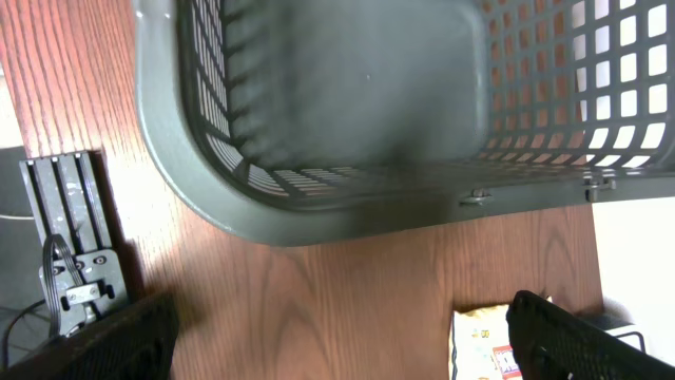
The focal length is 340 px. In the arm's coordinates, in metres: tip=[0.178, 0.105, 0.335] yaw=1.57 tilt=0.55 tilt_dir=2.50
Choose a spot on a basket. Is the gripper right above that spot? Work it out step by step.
Basket: at (350, 117)
Going straight down, the gripper lands at: (280, 252)
Error right in the picture ~ 0.130 m
Error up in the picture ~ 0.118 m
Picture right, in the arm's axes = (cos(yaw), sin(yaw)) = (cos(1.57), sin(1.57)) = (0.001, 1.000)
Picture up, in the arm's axes = (-sin(yaw), cos(yaw)) = (-1.000, 0.001)
Move = error right * picture right + error up * picture up = 0.130 * (0.001, 1.000) + 0.118 * (-1.000, 0.001) = (-0.118, 0.130) m
Target = tip + move = (0.178, 0.105) + (-0.118, 0.130) = (0.060, 0.235) m
Distance to move = sqrt((-0.118)**2 + 0.130**2) = 0.176 m
Lined up (within 0.02 m)? 0.176 >= 0.02, so no
